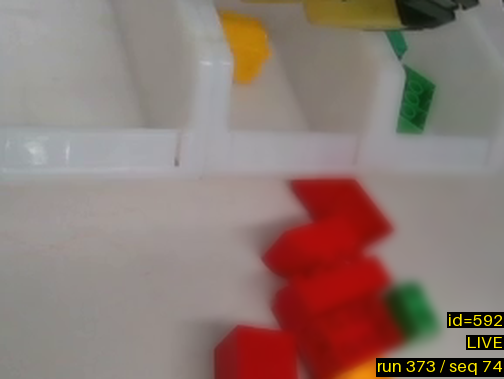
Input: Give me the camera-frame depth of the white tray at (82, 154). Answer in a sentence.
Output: Relative to the camera, the white tray at (82, 154) sits at a depth of 35 centimetres.
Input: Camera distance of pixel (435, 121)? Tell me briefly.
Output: The camera sees pixel (435, 121) at a depth of 54 centimetres.
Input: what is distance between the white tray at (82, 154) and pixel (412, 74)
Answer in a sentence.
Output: A straight line from the white tray at (82, 154) to pixel (412, 74) would be 29 centimetres long.
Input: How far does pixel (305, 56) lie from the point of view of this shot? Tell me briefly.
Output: Pixel (305, 56) sits 48 centimetres from the camera.
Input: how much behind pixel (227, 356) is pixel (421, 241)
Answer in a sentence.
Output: Subtracting the depth of pixel (227, 356) from that of pixel (421, 241) gives 13 centimetres.
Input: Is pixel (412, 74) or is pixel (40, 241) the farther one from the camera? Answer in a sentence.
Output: Comparing how far pixel (412, 74) and pixel (40, 241) are from the camera, the farther is pixel (412, 74).
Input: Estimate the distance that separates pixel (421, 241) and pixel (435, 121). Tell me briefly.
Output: The 3D distance between pixel (421, 241) and pixel (435, 121) comes to 12 centimetres.
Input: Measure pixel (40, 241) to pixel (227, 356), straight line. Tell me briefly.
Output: The 3D distance between pixel (40, 241) and pixel (227, 356) comes to 11 centimetres.
